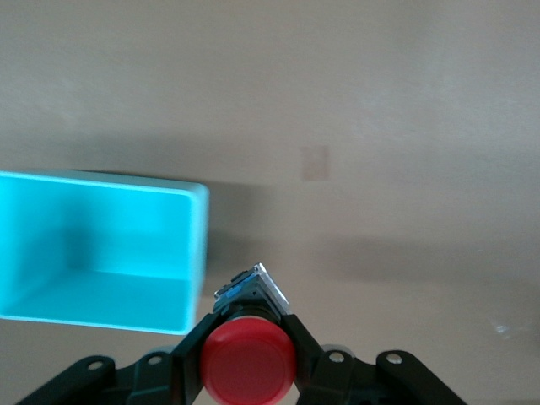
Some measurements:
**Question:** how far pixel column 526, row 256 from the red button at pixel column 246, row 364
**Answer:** Approx. 30.1 cm.

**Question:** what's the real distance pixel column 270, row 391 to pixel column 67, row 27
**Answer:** Approx. 29.7 cm.

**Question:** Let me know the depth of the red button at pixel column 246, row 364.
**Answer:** Approx. 12.6 cm.

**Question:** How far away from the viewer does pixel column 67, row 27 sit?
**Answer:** Approx. 25.6 cm.

